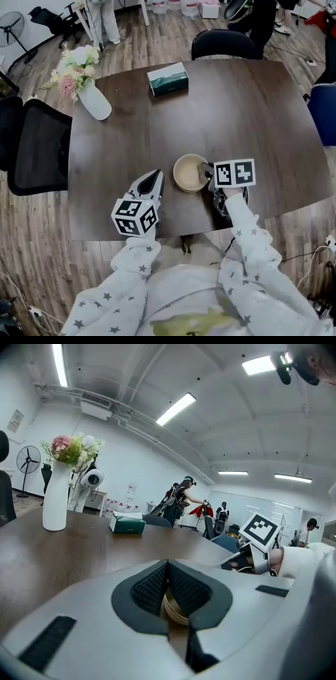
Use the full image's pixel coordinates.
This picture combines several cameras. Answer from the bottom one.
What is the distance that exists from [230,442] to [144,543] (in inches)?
163.20

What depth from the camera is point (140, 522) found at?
48.7 cm

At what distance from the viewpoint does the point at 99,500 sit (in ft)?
8.569

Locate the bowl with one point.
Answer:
(174, 610)

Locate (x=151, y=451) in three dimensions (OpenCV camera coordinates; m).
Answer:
(-0.577, -2.106, 3.129)

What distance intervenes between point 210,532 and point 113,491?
2.786 m

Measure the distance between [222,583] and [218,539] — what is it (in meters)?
1.222

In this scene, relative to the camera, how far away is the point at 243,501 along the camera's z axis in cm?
376.7

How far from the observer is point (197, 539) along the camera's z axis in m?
0.738

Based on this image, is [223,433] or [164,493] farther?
[164,493]

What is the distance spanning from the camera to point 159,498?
369.6 cm

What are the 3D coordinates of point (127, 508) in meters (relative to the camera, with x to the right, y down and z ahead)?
(-1.205, -0.108, 2.832)

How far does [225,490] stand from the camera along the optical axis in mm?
4512

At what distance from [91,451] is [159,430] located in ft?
11.790

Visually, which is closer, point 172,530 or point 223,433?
point 172,530

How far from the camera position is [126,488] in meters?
2.940

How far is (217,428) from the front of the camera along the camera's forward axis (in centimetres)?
235.9

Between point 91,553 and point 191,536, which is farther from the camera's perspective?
point 191,536
